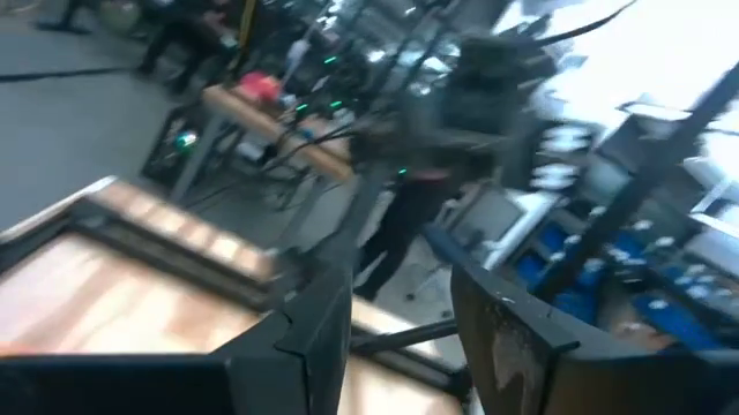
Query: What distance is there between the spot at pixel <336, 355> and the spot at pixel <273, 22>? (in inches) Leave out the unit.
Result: 139.0
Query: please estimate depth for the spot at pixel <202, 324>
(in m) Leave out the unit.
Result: 0.526
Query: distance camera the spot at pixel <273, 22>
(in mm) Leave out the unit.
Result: 3111
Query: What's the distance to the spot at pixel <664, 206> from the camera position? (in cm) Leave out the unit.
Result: 479.7
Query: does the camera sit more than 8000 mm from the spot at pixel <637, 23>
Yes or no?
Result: no
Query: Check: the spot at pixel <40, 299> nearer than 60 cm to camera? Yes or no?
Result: yes
